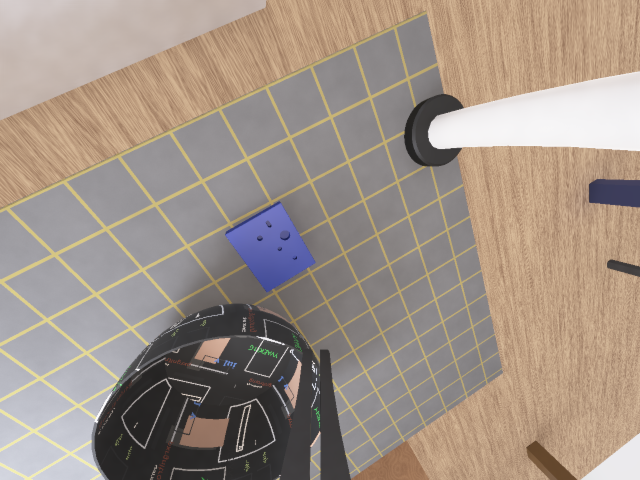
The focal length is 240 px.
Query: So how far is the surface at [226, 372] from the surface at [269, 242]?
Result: 21.3 centimeters
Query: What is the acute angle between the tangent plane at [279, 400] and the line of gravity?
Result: 25 degrees
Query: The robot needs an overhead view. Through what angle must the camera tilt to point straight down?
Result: 23 degrees
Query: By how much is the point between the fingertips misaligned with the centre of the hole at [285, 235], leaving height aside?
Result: 1.4 centimeters
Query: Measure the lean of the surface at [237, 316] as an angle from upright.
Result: 7 degrees
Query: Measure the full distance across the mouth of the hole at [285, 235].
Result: 1.3 centimeters
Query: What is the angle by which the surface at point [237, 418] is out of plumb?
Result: 27 degrees
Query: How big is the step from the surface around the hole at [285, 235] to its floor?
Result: 0.9 centimeters
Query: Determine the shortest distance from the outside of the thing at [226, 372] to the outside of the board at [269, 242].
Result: 2.0 centimeters
